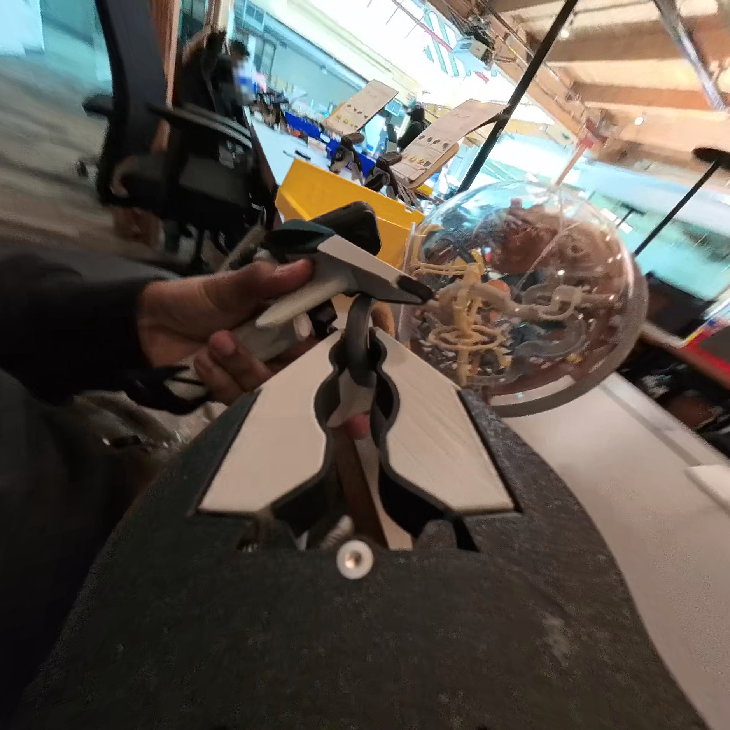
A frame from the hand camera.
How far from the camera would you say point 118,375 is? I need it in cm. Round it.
About 20 cm
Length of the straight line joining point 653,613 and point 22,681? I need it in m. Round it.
About 0.34 m
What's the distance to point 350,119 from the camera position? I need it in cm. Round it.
About 211 cm
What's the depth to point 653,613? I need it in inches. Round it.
About 9 in
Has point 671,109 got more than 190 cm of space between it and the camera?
Yes
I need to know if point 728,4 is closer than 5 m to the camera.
Yes
